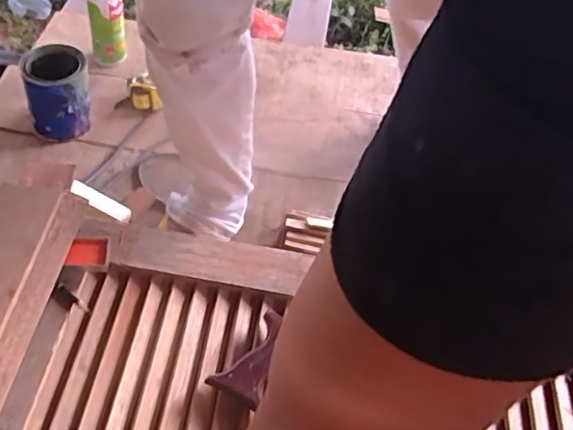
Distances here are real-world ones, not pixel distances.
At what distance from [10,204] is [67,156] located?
388 millimetres

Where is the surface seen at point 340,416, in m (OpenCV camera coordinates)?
(0.019, 0.073, 0.219)

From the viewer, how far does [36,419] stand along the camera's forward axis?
54.3 cm

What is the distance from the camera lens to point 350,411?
0.709 feet

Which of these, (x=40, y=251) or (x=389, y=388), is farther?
(x=40, y=251)

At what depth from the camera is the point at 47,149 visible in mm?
992

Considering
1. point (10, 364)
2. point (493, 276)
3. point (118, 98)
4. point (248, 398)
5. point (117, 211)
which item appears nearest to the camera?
point (493, 276)

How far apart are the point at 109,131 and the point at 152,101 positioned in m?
0.097

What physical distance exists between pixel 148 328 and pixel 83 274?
0.326 feet

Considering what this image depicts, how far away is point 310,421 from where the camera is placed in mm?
231

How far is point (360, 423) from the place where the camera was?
21.6 centimetres

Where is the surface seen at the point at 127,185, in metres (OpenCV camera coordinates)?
(-0.264, -0.049, 0.967)

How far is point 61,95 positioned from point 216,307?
0.510 metres

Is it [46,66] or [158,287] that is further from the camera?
[46,66]

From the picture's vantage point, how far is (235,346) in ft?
2.064

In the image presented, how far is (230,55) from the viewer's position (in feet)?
2.116

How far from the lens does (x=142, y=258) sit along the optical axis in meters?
0.668

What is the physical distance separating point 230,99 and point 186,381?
0.318 meters

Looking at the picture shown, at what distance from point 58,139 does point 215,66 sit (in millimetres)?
494

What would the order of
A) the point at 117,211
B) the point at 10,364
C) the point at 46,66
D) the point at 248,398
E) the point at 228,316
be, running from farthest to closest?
1. the point at 46,66
2. the point at 117,211
3. the point at 228,316
4. the point at 248,398
5. the point at 10,364

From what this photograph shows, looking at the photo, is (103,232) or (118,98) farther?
(118,98)

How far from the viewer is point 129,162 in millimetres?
1000

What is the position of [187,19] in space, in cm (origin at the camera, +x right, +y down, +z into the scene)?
(-9.0, -17.8, 54.5)
